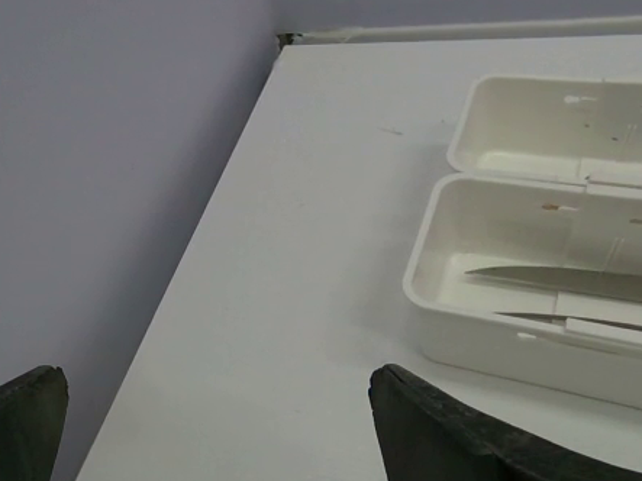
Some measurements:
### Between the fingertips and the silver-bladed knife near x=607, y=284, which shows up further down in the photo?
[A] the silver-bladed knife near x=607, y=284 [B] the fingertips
[B] the fingertips

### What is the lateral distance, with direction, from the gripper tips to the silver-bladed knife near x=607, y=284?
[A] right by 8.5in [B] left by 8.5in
[A] right by 8.5in

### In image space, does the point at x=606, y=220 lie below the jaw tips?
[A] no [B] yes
[A] no

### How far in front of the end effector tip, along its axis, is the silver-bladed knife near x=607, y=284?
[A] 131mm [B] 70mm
[A] 131mm

